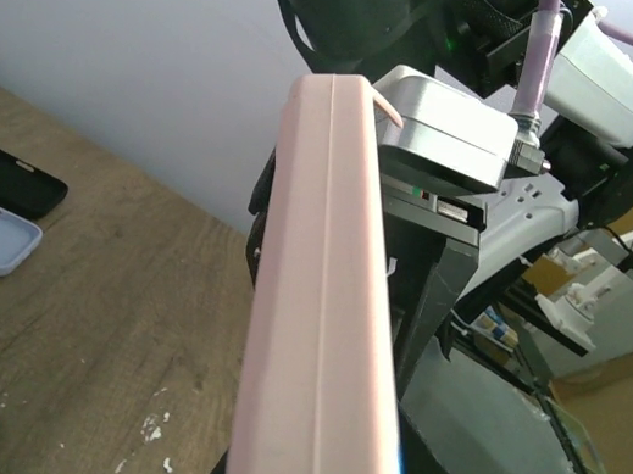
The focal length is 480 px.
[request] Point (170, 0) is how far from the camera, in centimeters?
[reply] approx. 65.6 centimeters
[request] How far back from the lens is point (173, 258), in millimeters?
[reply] approx. 583 millimeters
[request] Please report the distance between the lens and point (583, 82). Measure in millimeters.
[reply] approx. 326 millimeters
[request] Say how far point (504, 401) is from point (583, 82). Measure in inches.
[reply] approx. 25.0 inches
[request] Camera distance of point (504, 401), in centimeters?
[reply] approx. 80.8 centimeters
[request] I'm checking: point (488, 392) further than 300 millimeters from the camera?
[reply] yes
